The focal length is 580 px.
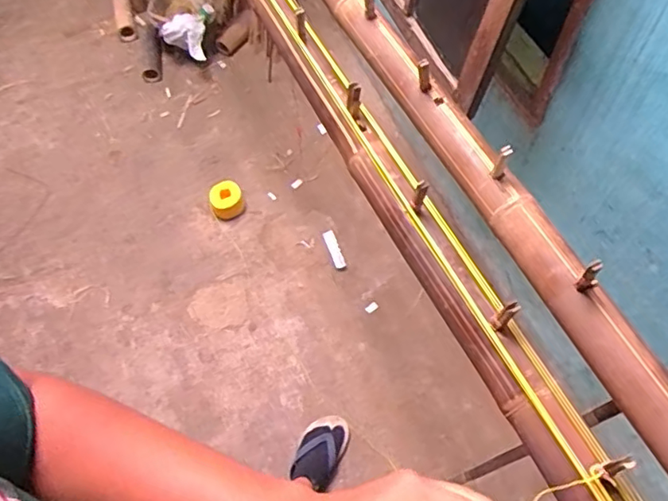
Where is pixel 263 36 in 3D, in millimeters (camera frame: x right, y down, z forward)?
(-266, -806, 2177)

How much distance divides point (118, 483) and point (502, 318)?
0.450 m

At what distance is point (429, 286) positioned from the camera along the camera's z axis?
0.742 meters

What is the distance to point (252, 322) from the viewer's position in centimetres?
166.5

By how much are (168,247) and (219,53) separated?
0.848 meters

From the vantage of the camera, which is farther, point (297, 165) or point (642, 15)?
point (297, 165)

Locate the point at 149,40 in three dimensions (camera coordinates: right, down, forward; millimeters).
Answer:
(-681, -774, 2122)

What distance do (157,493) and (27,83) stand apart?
1980 millimetres

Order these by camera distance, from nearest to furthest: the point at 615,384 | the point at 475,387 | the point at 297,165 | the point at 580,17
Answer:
the point at 615,384, the point at 580,17, the point at 475,387, the point at 297,165

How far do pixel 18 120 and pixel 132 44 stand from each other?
0.498 meters

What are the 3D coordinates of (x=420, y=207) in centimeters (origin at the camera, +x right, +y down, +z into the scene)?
(11.4, -5.7, 76.4)

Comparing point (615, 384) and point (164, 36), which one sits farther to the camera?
point (164, 36)

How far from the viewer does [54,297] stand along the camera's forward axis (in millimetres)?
1643

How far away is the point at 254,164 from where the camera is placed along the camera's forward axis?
6.304ft

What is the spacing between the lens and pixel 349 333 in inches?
65.25

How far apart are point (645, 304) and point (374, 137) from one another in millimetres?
631

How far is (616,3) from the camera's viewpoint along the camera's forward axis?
90.0 centimetres

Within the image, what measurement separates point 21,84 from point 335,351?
139.9 centimetres

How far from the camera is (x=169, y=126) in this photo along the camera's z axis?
1974 millimetres

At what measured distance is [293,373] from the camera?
159.4 centimetres

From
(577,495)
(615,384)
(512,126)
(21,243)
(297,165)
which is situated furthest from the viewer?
(297,165)

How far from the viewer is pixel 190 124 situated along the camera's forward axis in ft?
6.526

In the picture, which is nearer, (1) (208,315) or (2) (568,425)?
(2) (568,425)
